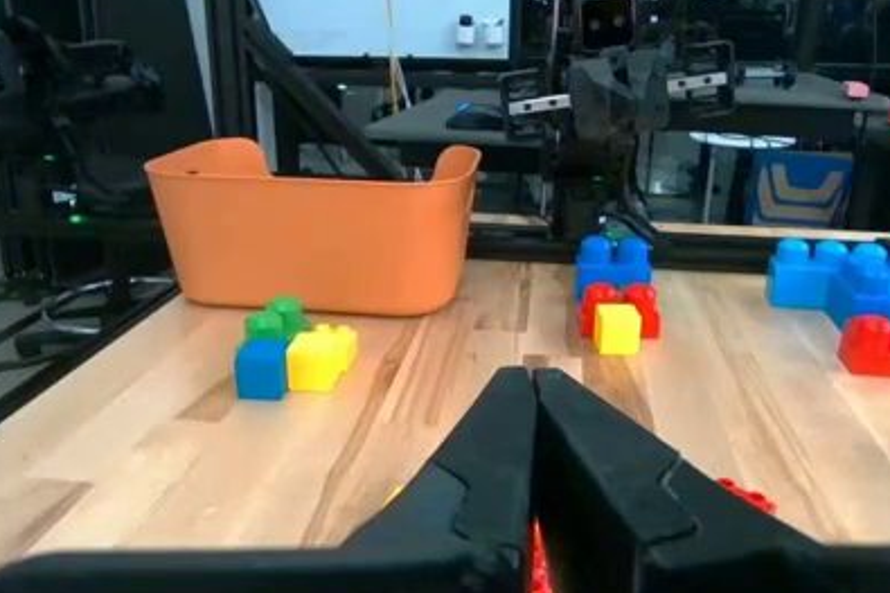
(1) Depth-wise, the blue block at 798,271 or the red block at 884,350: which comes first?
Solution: the red block
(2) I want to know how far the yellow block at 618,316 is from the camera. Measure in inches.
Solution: roughly 22.0 inches
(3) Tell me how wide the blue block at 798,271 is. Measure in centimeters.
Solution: roughly 5.1 centimeters
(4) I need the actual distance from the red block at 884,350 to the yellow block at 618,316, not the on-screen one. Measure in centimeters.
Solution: roughly 19.1 centimeters
